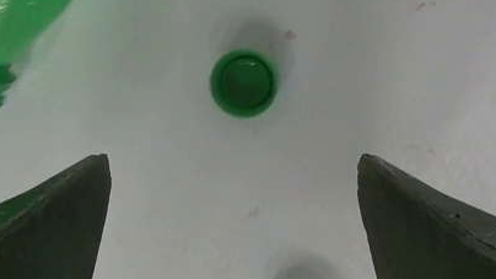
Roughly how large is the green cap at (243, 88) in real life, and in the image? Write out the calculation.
Real size ~ 3.0 cm
Edge pixels: (243, 49), (243, 117)
Size in the image = 117 - 49 = 68 px
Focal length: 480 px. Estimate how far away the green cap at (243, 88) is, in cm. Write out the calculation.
Distance = focal length * real size / size in the image = 480 * 3.0 / 68 = 21.2 cm
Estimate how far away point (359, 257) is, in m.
0.226
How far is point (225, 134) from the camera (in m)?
0.230
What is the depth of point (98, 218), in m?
0.143
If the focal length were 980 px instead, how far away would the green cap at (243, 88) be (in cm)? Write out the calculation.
Distance = focal length * real size / size in the image = 980 * 3.0 / 68 = 43.2 cm
